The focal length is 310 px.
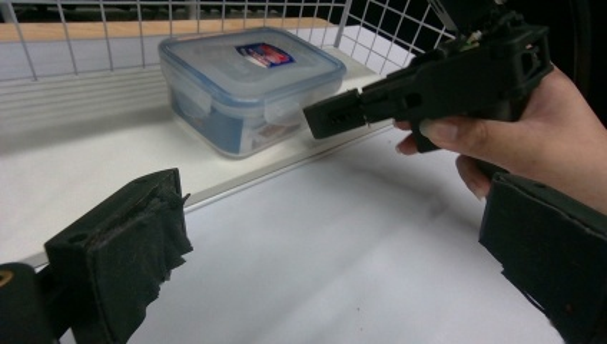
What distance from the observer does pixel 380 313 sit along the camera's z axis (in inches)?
6.83

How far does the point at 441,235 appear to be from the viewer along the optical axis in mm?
230

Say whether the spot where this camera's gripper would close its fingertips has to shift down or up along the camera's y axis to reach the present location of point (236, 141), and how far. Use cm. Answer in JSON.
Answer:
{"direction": "up", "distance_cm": 2.8}

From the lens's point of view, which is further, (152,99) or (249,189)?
(152,99)

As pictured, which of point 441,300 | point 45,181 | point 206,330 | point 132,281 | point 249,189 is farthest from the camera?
point 249,189

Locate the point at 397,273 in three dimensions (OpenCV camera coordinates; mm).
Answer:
(59, 64, 196)

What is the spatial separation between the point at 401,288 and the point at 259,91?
15.0cm

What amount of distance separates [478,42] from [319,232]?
14.2 centimetres

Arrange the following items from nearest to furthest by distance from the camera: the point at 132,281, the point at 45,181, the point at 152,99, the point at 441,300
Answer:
the point at 132,281 → the point at 45,181 → the point at 441,300 → the point at 152,99

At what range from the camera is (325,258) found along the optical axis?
0.192 meters

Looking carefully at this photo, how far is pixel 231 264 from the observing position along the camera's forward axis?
0.175 m

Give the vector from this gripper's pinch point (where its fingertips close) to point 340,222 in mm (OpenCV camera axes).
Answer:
(16, 28, 102)

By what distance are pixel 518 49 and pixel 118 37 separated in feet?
1.137

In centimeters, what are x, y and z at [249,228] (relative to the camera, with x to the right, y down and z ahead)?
(-3.4, 3.5, 19.5)

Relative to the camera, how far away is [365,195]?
0.795 ft

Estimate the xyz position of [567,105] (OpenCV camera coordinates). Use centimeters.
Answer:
(14.9, -3.8, 17.4)

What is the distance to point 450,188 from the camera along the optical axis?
276 mm

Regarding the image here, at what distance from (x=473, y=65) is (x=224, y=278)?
0.564 ft

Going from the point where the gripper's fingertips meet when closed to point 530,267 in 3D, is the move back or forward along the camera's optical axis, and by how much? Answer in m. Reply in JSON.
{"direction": "back", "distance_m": 0.039}

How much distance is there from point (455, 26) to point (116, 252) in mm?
198

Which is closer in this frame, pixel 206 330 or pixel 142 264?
pixel 142 264

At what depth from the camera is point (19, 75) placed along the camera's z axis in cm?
22.9

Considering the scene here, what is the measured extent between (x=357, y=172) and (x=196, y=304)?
159 mm

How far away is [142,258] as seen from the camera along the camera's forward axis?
2.69 inches

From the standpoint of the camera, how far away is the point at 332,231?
209 millimetres

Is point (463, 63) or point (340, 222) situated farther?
point (340, 222)

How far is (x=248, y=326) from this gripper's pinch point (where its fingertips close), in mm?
87
